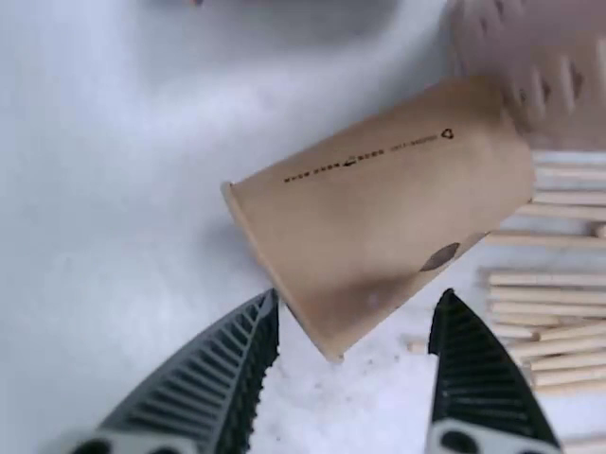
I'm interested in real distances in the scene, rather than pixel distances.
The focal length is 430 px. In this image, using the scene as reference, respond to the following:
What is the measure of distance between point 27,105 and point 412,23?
0.176m

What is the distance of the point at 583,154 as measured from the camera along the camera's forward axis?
17.5 centimetres

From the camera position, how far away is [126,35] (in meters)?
0.189

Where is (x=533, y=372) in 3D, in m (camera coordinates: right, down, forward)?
(0.100, 0.063, 0.186)

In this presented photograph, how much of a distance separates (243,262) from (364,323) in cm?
7.9

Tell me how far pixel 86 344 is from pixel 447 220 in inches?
7.16

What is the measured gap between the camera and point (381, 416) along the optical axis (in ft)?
0.657

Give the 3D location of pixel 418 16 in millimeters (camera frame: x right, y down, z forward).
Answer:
(47, -85, 174)

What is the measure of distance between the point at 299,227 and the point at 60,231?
138 mm

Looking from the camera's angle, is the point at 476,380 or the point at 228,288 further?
the point at 228,288

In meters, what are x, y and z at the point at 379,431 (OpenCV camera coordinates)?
(0.036, 0.097, 0.201)

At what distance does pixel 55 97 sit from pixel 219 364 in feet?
0.538

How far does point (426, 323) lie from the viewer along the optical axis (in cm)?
19.1

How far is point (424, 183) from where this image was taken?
13.4 centimetres

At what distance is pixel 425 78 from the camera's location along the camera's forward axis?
178 mm

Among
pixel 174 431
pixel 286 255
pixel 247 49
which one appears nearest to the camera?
pixel 174 431

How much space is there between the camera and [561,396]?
0.189 meters

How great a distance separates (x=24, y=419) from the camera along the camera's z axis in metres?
0.223

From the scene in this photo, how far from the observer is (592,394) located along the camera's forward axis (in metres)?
0.187

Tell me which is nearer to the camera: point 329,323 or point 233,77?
point 329,323

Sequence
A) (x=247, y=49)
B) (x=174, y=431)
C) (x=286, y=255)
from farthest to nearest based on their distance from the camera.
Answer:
(x=247, y=49)
(x=286, y=255)
(x=174, y=431)

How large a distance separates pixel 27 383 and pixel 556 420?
10.08 inches
